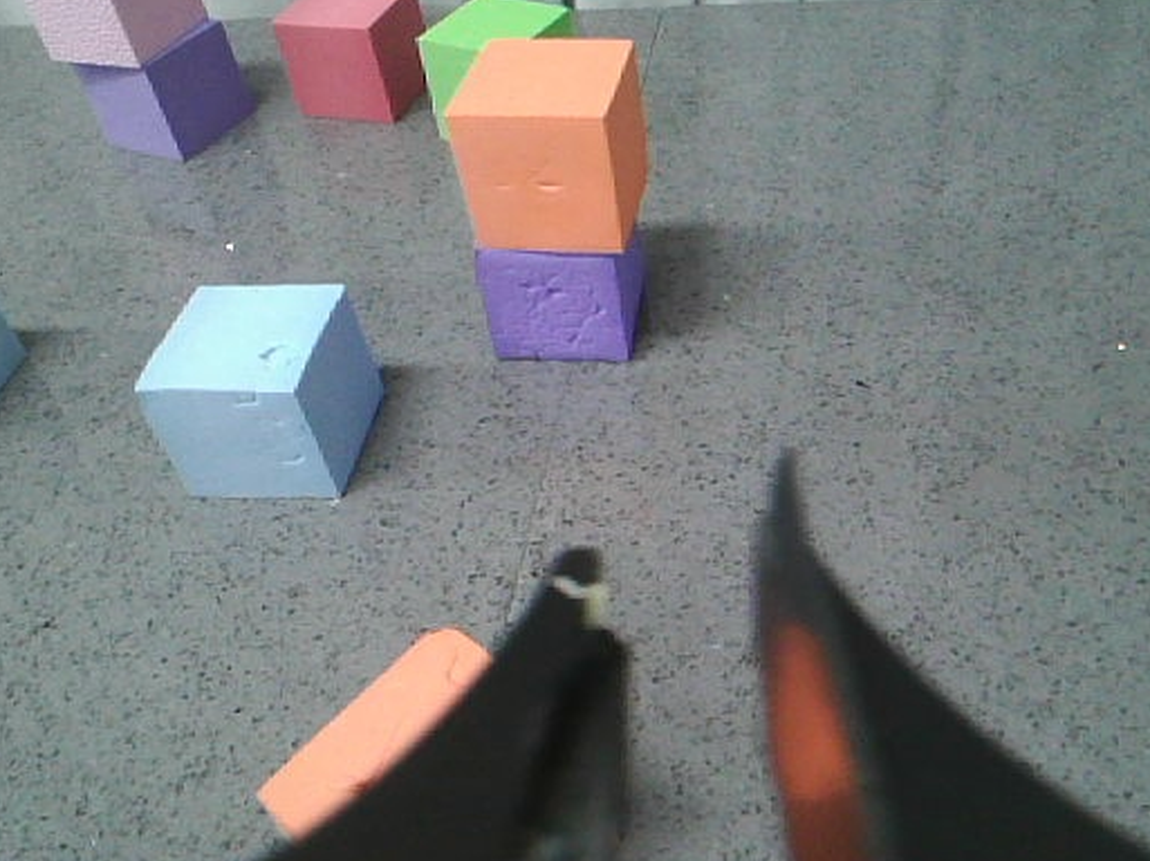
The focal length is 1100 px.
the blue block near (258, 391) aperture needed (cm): 9.4
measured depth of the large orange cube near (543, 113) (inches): 15.7
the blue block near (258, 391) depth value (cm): 39.5
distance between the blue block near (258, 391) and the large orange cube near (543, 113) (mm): 142
